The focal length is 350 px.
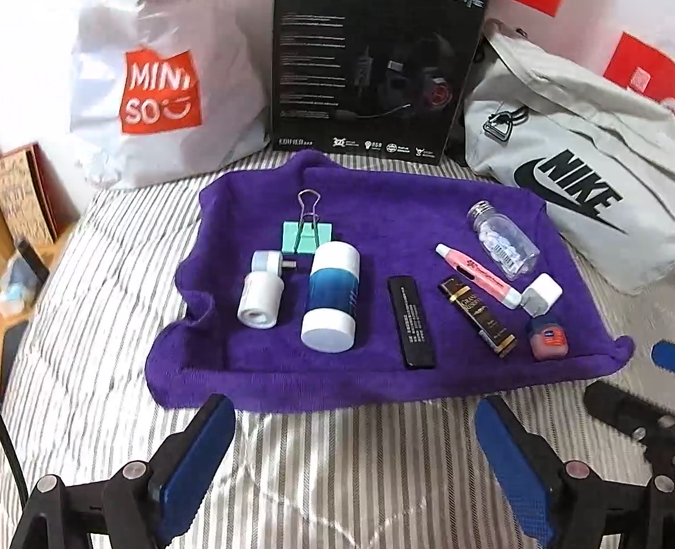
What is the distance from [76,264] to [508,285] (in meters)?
0.428

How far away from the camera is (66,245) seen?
296 mm

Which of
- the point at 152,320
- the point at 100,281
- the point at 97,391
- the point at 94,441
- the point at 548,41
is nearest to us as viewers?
the point at 94,441

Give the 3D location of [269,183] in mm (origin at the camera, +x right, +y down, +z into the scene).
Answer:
(-64, -85, 310)

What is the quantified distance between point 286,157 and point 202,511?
36.8 centimetres

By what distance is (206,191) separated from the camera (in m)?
0.303

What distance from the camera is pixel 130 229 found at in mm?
310

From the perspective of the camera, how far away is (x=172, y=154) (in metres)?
0.312

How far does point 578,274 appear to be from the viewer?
265mm

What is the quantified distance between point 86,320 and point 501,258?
38.0cm

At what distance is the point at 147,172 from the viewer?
32.6 centimetres

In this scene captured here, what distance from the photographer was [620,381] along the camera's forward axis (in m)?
0.233

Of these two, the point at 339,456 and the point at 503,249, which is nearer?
the point at 339,456

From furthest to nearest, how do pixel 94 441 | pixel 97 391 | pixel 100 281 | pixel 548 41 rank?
pixel 548 41, pixel 100 281, pixel 97 391, pixel 94 441

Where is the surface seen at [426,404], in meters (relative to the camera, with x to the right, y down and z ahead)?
(0.062, 0.090, 0.222)

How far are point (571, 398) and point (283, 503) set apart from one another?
0.240 meters

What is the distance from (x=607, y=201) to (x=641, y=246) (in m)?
0.062

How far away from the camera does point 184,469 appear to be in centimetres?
7.2

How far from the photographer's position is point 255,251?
0.869 ft

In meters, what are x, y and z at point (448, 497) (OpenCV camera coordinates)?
(0.071, 0.144, 0.180)

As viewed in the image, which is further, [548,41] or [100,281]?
[548,41]

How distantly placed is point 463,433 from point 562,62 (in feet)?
1.235
